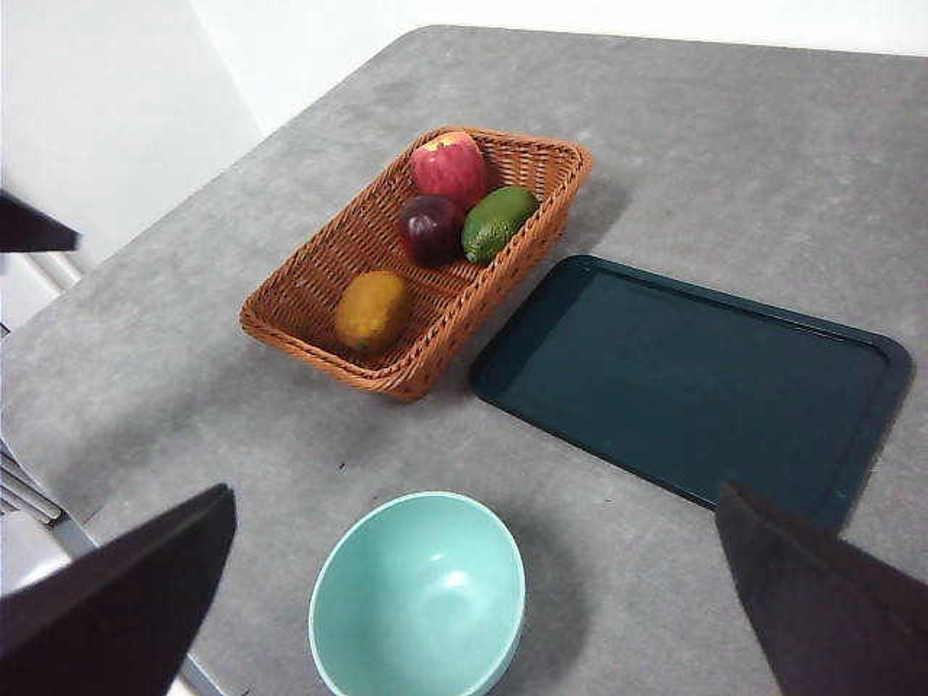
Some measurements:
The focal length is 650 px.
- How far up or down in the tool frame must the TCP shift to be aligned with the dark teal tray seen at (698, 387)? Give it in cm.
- Down: 11.6 cm
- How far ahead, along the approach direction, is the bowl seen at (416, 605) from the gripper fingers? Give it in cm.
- 20.6 cm
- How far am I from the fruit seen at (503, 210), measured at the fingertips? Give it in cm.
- 44.0 cm
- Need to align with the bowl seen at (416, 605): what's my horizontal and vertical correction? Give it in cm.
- Left: 3.6 cm, down: 21.5 cm
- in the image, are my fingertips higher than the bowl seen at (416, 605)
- Yes
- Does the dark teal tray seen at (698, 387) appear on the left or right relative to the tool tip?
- Right
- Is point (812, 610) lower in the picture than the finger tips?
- Yes
